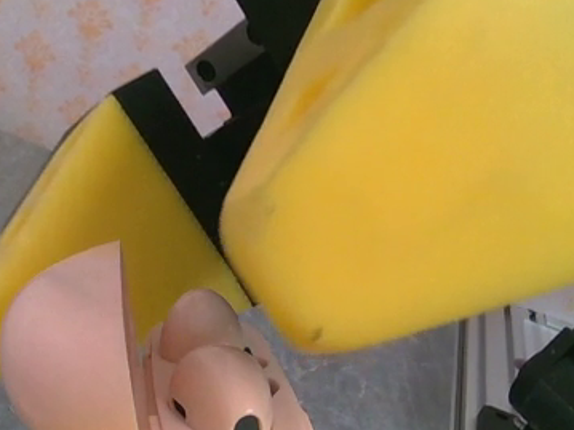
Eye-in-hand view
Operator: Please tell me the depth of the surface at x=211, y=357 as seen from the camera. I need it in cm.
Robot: 7.4 cm
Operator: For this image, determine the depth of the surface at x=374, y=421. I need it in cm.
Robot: 51.0 cm
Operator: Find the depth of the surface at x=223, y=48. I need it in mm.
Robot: 152 mm
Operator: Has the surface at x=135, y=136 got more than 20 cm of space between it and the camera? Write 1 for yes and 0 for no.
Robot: 0
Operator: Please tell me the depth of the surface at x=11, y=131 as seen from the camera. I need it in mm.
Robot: 834 mm
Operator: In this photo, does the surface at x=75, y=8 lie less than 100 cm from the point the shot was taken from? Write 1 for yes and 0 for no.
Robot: 1
